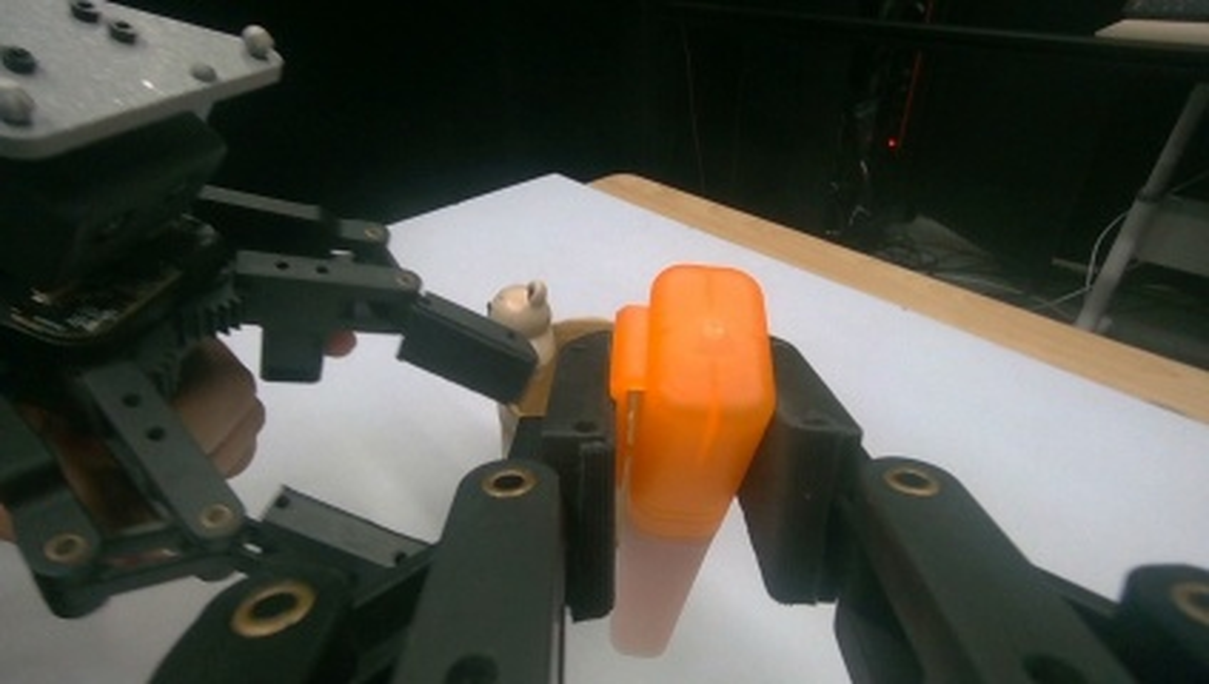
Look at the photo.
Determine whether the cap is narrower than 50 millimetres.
yes

